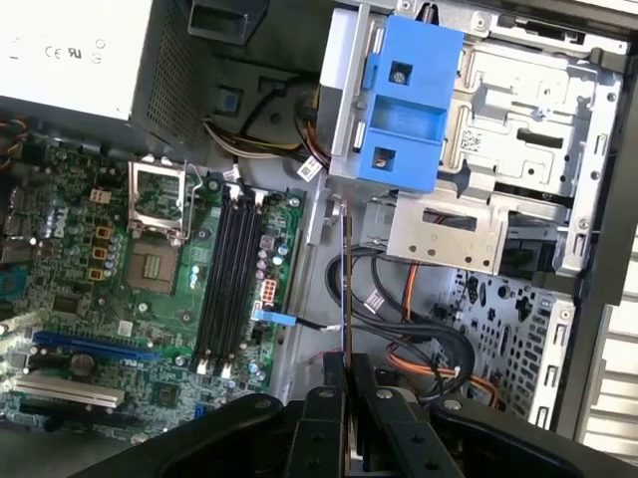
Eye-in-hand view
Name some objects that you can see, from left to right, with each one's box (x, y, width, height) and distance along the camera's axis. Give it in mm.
green motherboard: [0, 146, 303, 296]; 345 mm
black cable bundle: [325, 246, 151, 155]; 294 mm
blue plastic drive bracket: [358, 16, 106, 176]; 194 mm

